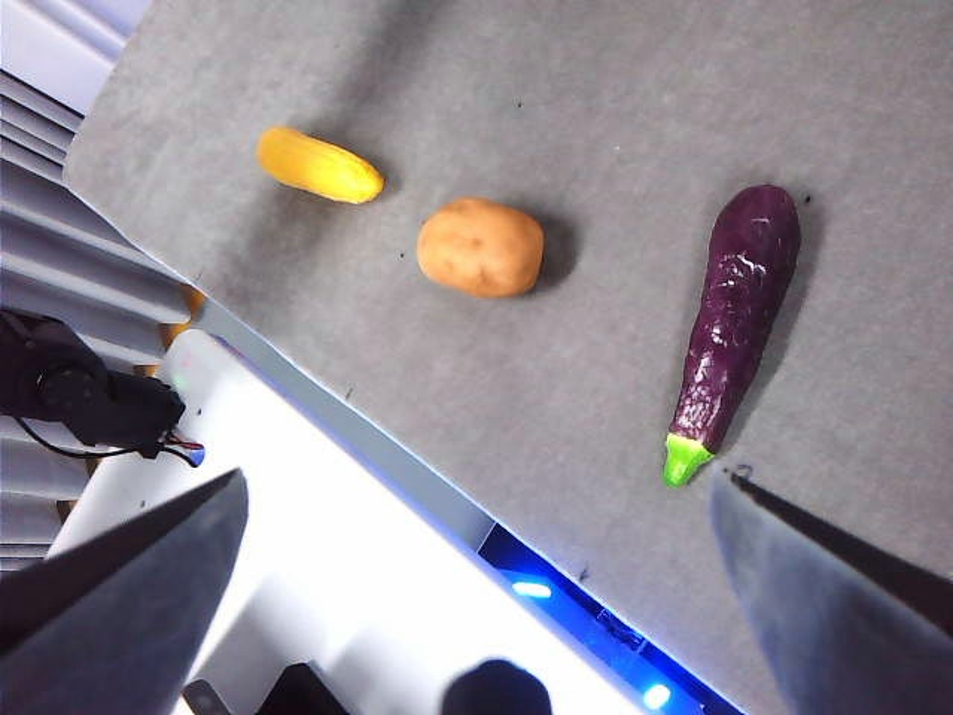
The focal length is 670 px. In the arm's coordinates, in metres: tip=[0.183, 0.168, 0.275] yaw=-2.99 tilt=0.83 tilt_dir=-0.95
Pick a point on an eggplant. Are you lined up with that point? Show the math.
Eggplant: pixel (755, 234)
Spot straight below the gripper: (700, 559)
Gap right in the image ≈ 0.051 m
Gap up in the image ≈ 0.159 m
Image right, in the arm's axes = (cos(yaw), sin(yaw)) = (cos(-2.99), sin(-2.99)) = (-0.989, -0.151)
Image up, in the arm's axes = (-sin(yaw), cos(yaw)) = (0.151, -0.989)
Move = gap right · image right + gap up · image up = 0.051 · (-0.989, -0.151) + 0.159 · (0.151, -0.989) = (-0.026, -0.165) m
Goal = tip + move = (0.183, 0.168) + (-0.026, -0.165) = (0.157, 0.003) m
Distance to move = √((-0.026)² + (-0.165)²) = 0.167 m
Lined up (within 0.02 m)? 0.167 ≥ 0.02, so no
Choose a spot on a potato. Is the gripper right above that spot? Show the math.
Potato: pixel (478, 246)
Spot straight below the gripper: (700, 559)
Gap right in the image ≈ -0.105 m
Gap up in the image ≈ 0.182 m
Image right, in the arm's axes = (cos(yaw), sin(yaw)) = (cos(-2.99), sin(-2.99)) = (-0.989, -0.151)
Image up, in the arm's axes = (-sin(yaw), cos(yaw)) = (0.151, -0.989)
Move = gap right · image right + gap up · image up = -0.105 · (-0.989, -0.151) + 0.182 · (0.151, -0.989) = (0.131, -0.164) m
Goal = tip + move = (0.183, 0.168) + (0.131, -0.164) = (0.314, 0.004) m
Distance to move = √(0.131² + (-0.164)²) = 0.210 m
Lined up (within 0.02 m)? 0.210 ≥ 0.02, so no
